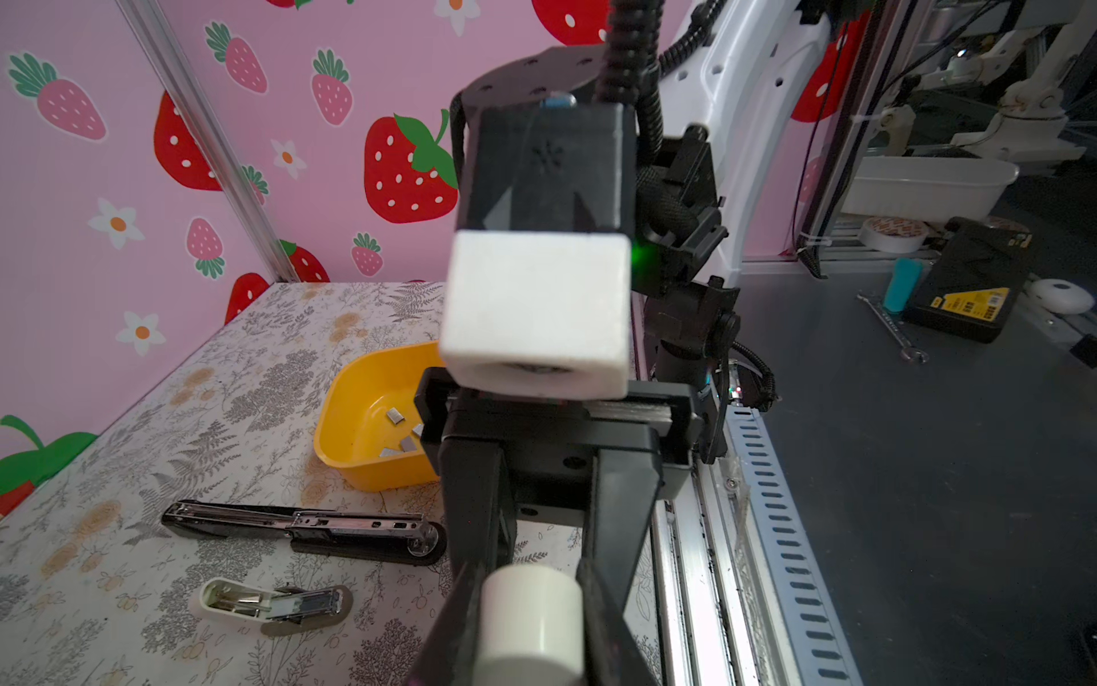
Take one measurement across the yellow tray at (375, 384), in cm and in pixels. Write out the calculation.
Real size ≈ 16.5 cm
Opposite edges: (374, 491), (381, 350)
Apparent size = √((381 - 374)² + (491 - 350)²) = 141 px
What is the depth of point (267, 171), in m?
0.71
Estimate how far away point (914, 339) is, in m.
0.51
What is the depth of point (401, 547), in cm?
36.2
